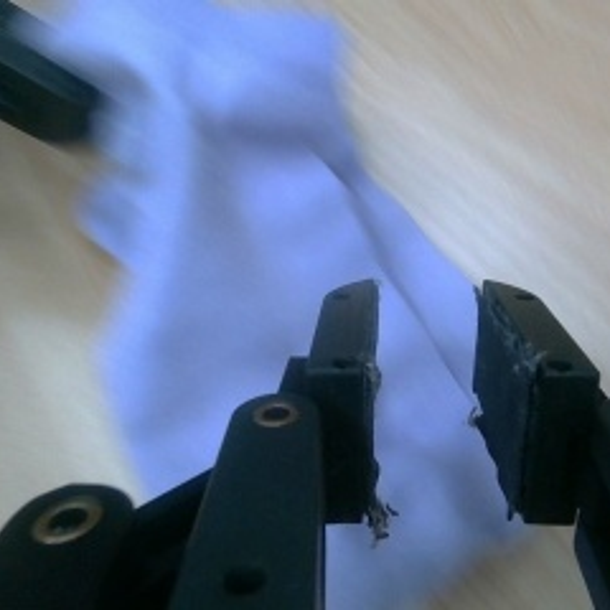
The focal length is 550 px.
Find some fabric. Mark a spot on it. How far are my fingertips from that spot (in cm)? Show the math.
Where the fingertips would meet: at (416, 336), depth ≈ 11.2 cm
Fabric: at (245, 219), depth ≈ 18.5 cm
Forward = object depth − fingertip depth = 18.5 − 11.2 = 7.3 cm
Right of the fingertips ≈ -5.2 cm
Down from the fingertips ≈ -3.5 cm
Distance = √(forward² + right² + down²) = √(7.3² + (-5.2)² + (-3.5)²) = 9.6 cm
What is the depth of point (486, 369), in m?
0.10
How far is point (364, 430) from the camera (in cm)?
7.6
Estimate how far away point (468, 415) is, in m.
0.16
